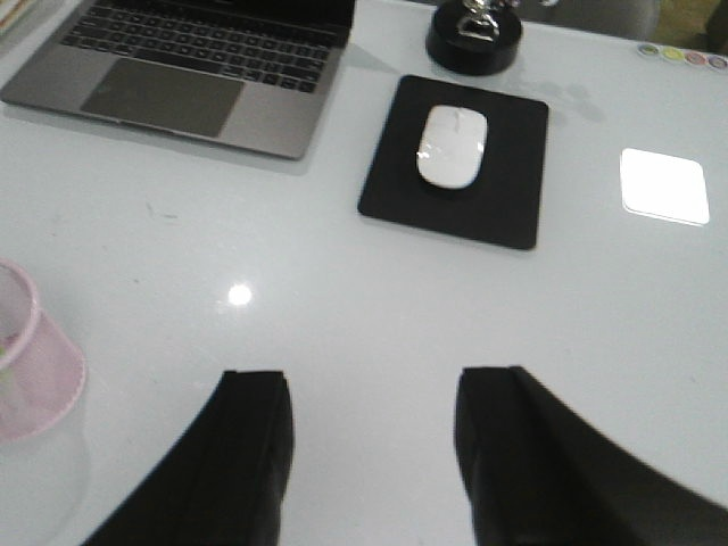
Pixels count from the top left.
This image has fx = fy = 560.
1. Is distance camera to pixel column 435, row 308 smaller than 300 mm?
no
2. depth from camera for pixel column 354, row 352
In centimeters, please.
42.7 cm
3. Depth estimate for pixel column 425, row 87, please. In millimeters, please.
606 mm
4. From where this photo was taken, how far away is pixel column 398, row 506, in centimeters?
36.8 cm
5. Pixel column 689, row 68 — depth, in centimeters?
66.1 cm
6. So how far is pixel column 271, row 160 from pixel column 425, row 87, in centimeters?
19.6 cm
